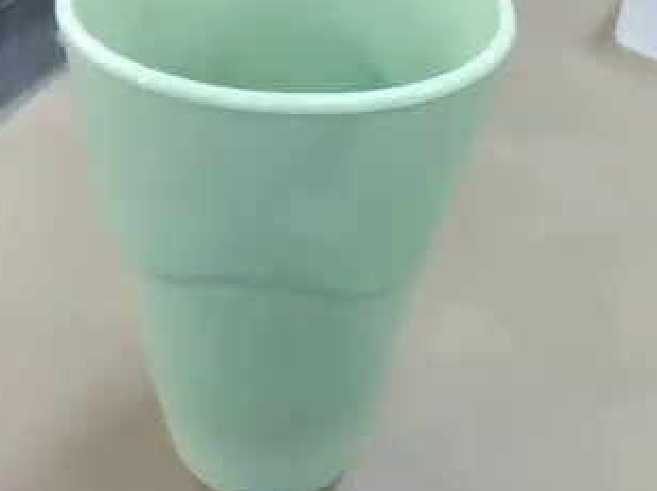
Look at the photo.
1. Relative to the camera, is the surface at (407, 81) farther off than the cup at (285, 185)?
yes
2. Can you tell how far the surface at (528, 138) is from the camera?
~0.379 metres
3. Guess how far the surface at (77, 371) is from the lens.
~0.262 metres
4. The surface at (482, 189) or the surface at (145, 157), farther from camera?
the surface at (482, 189)
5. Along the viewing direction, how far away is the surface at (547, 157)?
~0.370 metres
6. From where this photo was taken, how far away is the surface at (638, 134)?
~0.395 metres
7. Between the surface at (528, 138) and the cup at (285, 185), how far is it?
~0.280 metres
